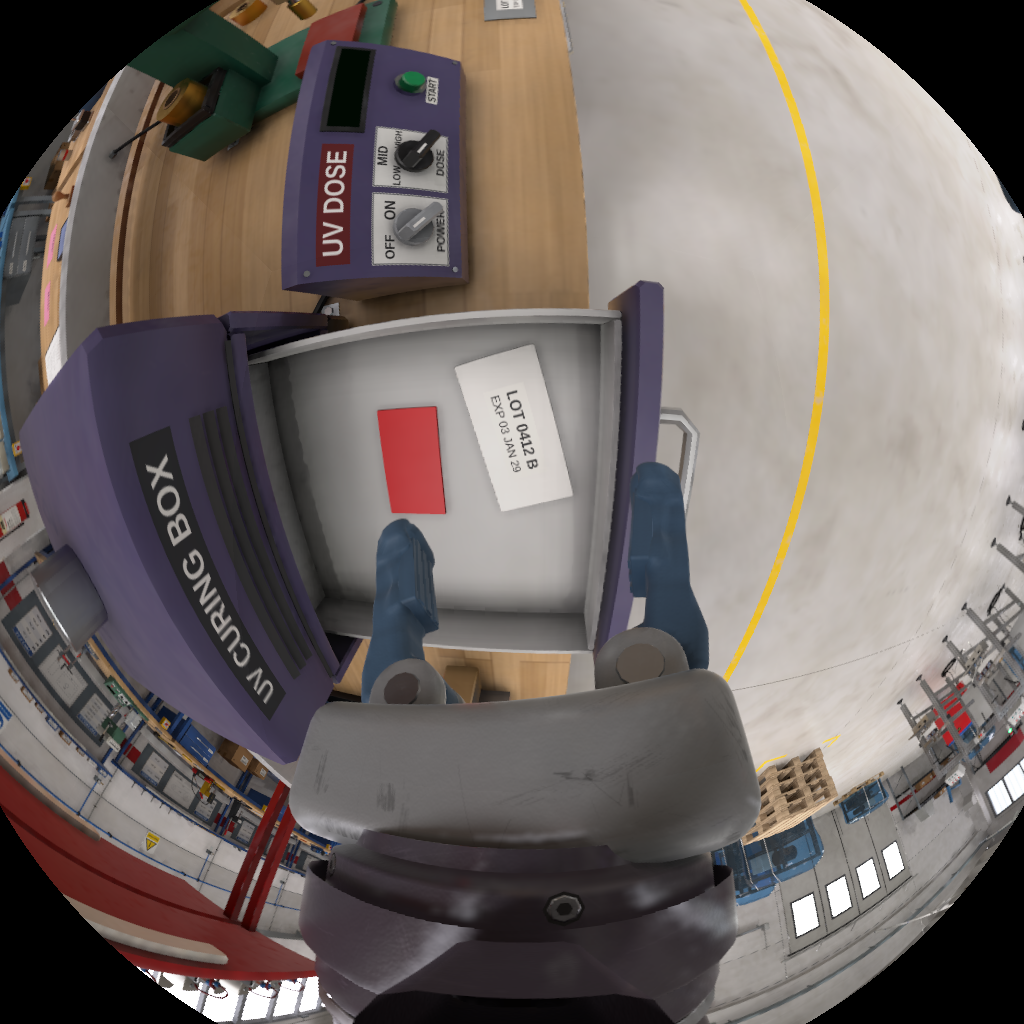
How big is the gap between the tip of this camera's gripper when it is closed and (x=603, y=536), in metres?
0.129

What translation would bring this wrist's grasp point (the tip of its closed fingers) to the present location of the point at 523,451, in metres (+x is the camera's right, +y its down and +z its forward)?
(0.004, -0.046, 0.140)

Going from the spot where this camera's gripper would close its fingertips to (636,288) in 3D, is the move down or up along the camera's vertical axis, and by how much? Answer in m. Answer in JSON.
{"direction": "up", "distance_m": 0.114}

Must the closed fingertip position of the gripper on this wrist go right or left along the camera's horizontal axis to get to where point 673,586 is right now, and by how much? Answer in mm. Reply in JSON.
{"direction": "right", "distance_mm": 32}

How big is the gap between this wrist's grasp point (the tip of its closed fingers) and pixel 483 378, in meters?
0.155

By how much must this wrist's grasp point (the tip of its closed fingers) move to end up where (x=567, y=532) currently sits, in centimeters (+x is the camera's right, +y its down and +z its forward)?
(4.2, 1.6, 17.1)

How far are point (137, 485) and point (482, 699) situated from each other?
0.522 metres

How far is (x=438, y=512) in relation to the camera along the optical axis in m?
0.292

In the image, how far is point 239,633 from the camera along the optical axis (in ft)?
0.555

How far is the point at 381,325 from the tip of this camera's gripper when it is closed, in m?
0.156

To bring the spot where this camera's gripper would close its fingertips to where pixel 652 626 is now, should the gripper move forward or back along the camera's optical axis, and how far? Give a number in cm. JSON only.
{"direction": "back", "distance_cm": 5.6}

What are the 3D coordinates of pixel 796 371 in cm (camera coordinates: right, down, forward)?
(112.2, -55.4, 101.0)

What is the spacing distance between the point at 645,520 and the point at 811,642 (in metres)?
2.574

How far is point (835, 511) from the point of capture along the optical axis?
1.235m

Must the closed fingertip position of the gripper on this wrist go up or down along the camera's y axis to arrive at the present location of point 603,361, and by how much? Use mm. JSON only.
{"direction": "up", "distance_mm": 103}

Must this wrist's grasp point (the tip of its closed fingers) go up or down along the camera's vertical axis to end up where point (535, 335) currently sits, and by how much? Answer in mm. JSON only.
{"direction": "up", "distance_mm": 125}

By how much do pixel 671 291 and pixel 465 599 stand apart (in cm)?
120.2

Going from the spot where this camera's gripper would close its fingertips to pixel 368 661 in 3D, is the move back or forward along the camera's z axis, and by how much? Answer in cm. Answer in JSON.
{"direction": "back", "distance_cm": 4.3}

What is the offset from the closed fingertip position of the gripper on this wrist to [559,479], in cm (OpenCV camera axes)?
(3.2, -2.6, 14.8)

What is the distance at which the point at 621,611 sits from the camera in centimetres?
23.3
